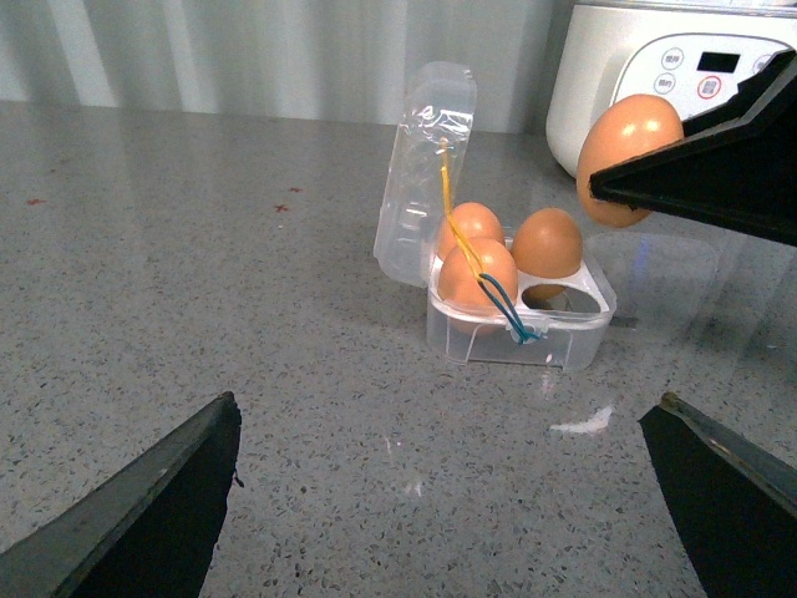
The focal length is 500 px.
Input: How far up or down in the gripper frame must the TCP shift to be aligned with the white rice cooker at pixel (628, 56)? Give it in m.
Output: 0.044 m up.
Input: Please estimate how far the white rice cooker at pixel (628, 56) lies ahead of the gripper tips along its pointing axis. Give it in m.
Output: Around 0.393 m.
